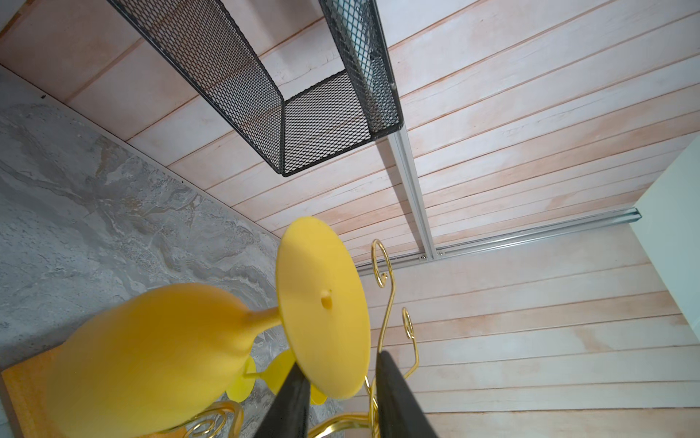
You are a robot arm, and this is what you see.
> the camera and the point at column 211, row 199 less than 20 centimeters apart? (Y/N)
N.
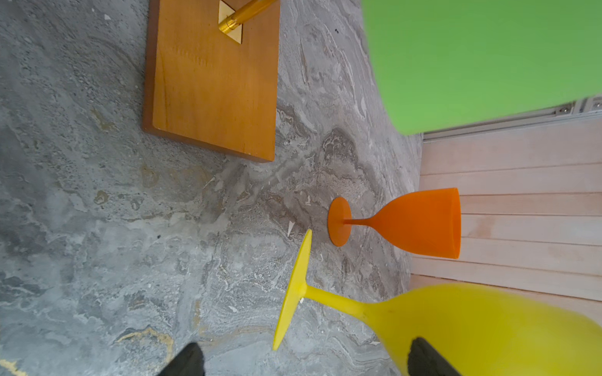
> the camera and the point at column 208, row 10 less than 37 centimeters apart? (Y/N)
Y.
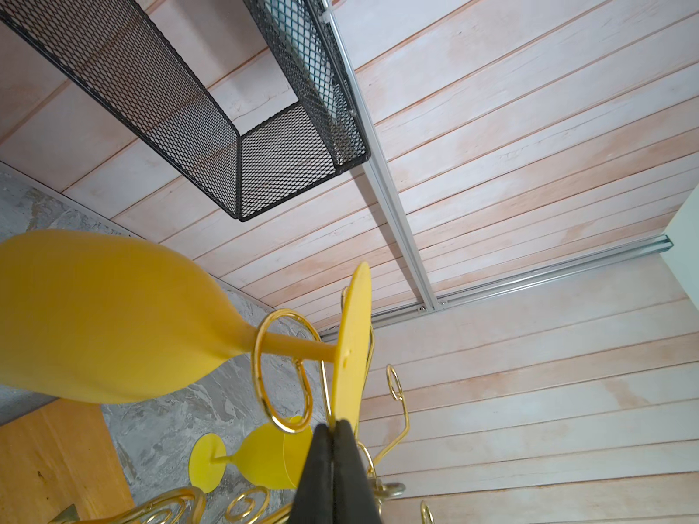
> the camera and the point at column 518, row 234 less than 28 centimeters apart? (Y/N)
N.
